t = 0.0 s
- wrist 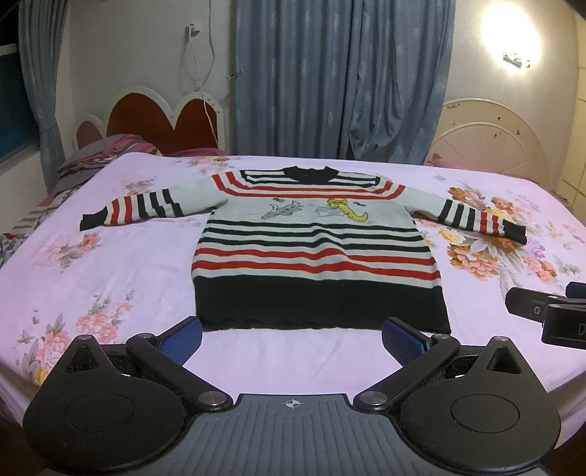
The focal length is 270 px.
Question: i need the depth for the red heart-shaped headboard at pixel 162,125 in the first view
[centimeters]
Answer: 176.2

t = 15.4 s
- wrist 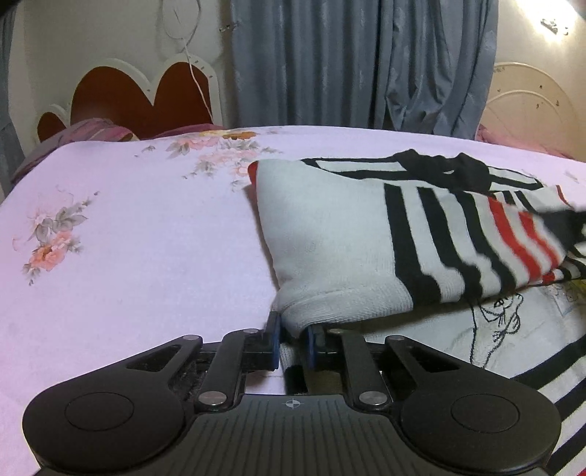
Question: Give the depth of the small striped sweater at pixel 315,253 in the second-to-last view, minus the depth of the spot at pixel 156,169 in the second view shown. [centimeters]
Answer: 16.4

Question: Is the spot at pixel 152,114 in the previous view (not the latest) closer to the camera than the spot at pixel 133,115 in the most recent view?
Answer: No.

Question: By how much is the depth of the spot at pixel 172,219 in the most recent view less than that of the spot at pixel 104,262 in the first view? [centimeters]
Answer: 20.3

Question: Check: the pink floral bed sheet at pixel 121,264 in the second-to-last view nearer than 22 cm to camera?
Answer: No.

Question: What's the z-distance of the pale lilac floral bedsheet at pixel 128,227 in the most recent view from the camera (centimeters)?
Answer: 22.8

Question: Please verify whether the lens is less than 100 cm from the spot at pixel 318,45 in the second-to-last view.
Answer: No.

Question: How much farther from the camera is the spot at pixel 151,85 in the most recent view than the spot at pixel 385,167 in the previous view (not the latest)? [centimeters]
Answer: 29.1

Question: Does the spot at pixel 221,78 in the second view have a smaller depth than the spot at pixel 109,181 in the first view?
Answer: No.

